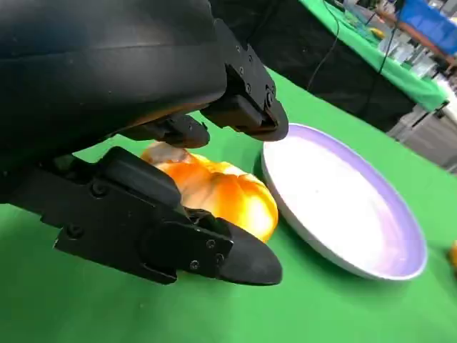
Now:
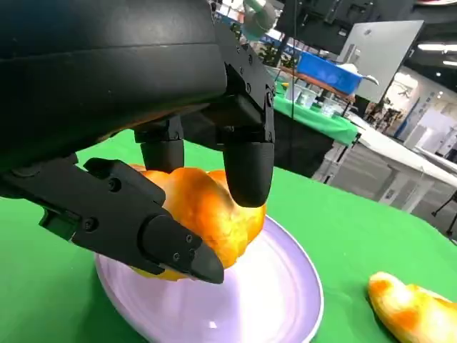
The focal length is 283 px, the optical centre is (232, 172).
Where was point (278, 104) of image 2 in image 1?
[370, 55]
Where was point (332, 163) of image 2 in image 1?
[406, 127]
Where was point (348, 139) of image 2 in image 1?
[432, 105]
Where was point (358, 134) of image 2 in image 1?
[445, 102]
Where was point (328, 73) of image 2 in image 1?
[433, 25]
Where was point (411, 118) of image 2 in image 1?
out of view
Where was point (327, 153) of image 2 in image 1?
[404, 115]
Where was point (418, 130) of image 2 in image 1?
out of view
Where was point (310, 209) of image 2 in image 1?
[398, 170]
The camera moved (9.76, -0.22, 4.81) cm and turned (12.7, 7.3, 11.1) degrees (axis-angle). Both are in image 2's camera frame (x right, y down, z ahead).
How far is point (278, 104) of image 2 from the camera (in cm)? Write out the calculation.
In image 1: (370, 55)
Lens distortion: small
With the camera's turn undone = (370, 55) rotated by (-12.7, -7.3, -11.1) degrees = (304, 109)
Shift in x = 304 - 278 = 26 px
Pixels from centre = 304 - 232 = 72 px
Depth = (focal length × move right - pixels from centre × move ahead) / shift = (283 × 9.76 - 72 × 4.81) / 26 = (2762.08 - 346.32) / 26 = 2415.76 / 26 = 92.9 cm
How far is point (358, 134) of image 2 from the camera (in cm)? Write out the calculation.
In image 1: (445, 102)
Lens distortion: too large to triangulate
Depth by eye ≈ 102.0 cm
